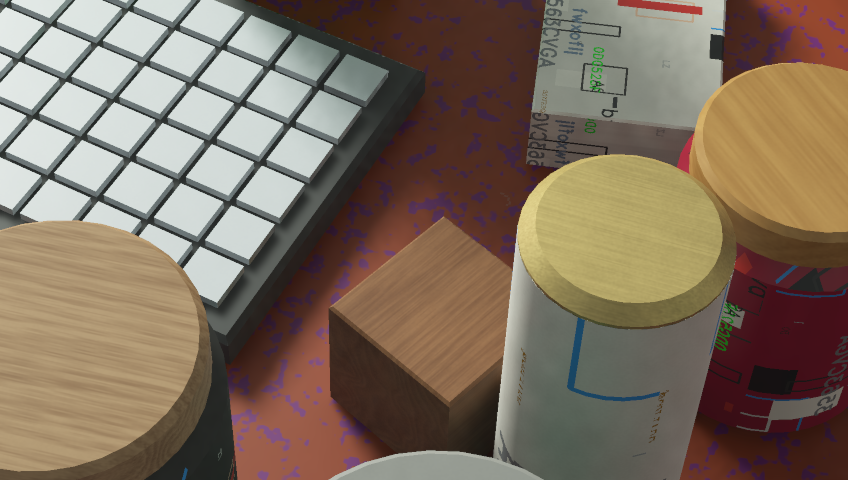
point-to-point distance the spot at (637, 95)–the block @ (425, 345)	13.7 centimeters.
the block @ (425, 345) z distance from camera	53.8 centimeters.
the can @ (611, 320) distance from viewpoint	44.3 centimeters.
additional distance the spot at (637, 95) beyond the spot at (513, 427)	12.2 centimeters.
